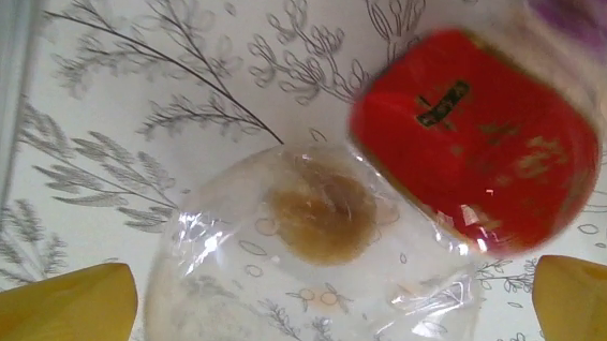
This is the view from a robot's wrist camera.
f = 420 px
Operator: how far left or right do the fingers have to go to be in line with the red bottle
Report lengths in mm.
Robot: 38 millimetres to the right
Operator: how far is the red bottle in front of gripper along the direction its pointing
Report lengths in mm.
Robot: 32 millimetres
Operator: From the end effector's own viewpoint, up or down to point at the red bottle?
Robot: up
